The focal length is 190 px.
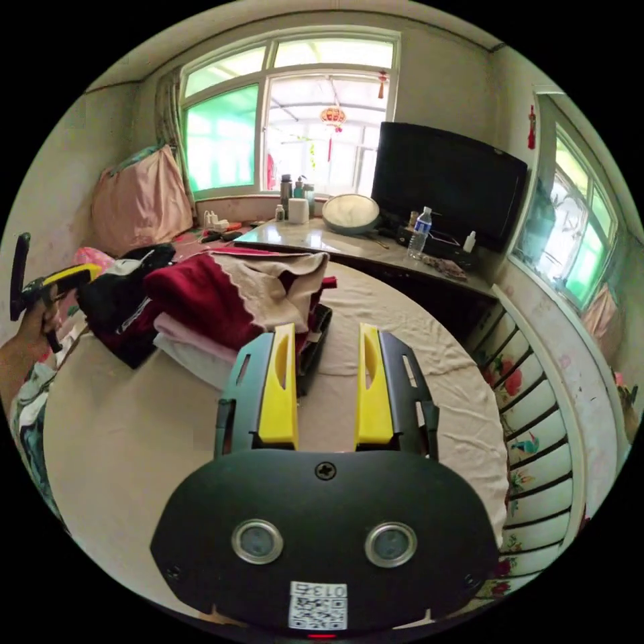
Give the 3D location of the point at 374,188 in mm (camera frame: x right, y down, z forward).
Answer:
(327, -882, 985)

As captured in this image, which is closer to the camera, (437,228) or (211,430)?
(211,430)

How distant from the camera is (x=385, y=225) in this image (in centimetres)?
113.9

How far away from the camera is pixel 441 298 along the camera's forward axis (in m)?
0.837

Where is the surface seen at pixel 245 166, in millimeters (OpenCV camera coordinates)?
(-698, -1417, 1221)

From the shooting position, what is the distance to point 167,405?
280 millimetres

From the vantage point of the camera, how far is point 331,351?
1.412ft

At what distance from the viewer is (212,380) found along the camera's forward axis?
319 mm

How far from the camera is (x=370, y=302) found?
59.2 centimetres

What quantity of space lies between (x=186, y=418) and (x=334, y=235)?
40.35 inches

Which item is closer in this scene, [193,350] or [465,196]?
[193,350]

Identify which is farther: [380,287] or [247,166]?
[247,166]

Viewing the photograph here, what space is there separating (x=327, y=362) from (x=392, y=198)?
1.127 metres

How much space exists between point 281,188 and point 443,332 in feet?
4.359

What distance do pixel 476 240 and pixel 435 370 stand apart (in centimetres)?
102.5

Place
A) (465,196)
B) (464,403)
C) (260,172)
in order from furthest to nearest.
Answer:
(260,172), (465,196), (464,403)

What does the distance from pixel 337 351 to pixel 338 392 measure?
106 millimetres

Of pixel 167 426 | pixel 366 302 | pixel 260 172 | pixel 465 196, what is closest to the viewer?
pixel 167 426

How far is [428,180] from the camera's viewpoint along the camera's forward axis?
2.586ft

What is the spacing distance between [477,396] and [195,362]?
65.8 cm

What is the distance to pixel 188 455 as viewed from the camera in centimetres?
22.6

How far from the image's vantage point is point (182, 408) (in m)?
0.285

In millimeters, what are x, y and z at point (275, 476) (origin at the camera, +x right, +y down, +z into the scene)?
(-14, 43, 42)
